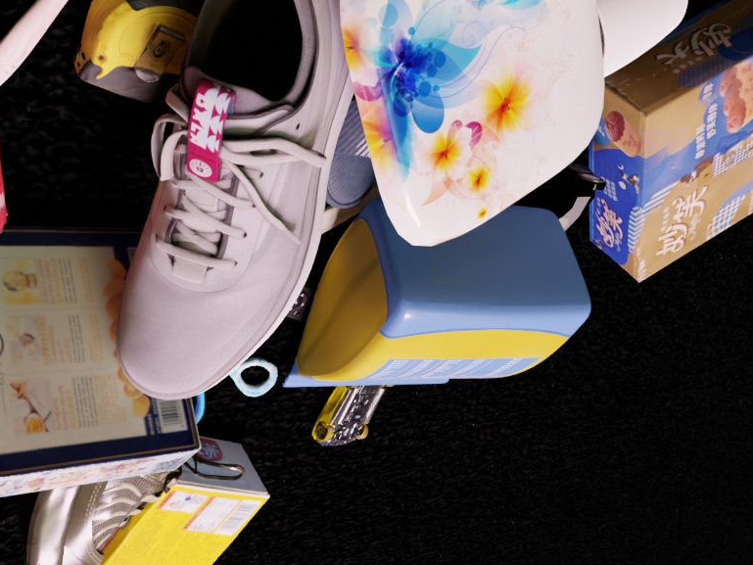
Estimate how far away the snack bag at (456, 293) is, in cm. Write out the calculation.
Edge pixels: (310, 307), (590, 301)
Actual size ≈ 21.0 cm
Size in the image = √((590 − 310)² + (307 − 301)²) = 280 px
Focal length ≈ 900 px
Depth = focal length × actual size ÷ size in the image = 900 × 21.0 ÷ 280 = 67.5 cm
